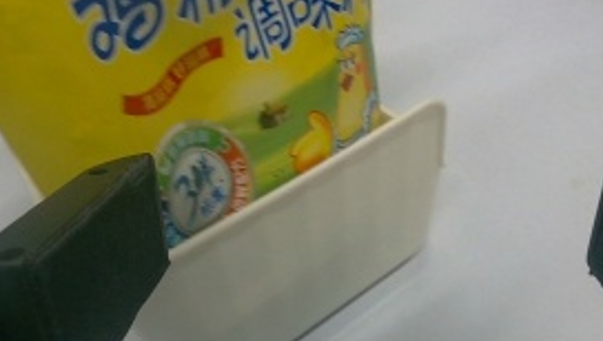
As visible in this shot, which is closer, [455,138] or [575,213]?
[575,213]

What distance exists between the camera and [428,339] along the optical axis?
18.2 centimetres

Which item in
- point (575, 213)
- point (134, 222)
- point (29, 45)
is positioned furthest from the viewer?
point (575, 213)

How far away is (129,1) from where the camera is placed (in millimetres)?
133

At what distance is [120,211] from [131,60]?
69 millimetres

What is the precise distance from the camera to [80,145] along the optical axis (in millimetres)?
138

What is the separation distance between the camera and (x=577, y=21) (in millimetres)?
388

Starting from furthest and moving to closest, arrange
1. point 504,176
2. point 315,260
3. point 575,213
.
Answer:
1. point 504,176
2. point 575,213
3. point 315,260

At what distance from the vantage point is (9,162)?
1.056 ft

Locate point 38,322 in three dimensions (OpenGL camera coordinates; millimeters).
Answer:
(-33, -20, -63)

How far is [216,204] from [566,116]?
9.12 inches

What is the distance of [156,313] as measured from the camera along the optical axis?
0.480 feet

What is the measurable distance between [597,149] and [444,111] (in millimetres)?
151

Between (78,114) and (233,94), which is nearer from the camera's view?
(78,114)

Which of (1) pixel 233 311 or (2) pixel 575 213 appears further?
(2) pixel 575 213

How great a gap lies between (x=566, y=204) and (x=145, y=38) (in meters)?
0.204

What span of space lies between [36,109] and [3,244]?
0.075 metres

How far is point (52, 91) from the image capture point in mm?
130

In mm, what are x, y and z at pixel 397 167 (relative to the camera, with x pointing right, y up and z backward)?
(35, 1, -170)

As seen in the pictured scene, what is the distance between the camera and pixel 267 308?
0.171m

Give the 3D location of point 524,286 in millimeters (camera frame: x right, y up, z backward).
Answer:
(95, -50, -194)

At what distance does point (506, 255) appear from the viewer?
20.8 centimetres

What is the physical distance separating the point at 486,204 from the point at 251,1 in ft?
0.501
